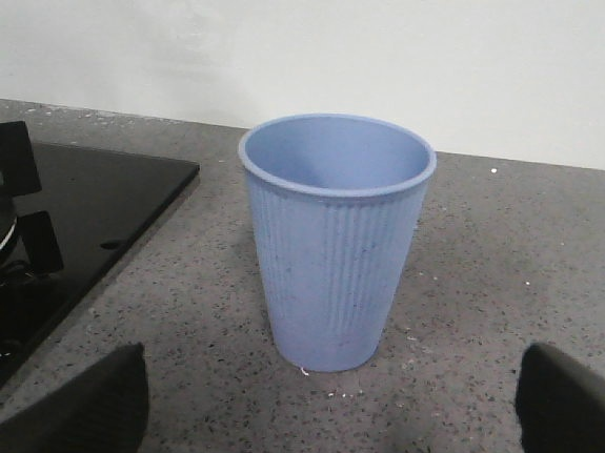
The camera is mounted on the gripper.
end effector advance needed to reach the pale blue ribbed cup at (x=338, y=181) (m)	0.149
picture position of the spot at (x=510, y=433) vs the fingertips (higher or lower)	lower
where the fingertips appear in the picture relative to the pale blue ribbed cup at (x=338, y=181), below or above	below
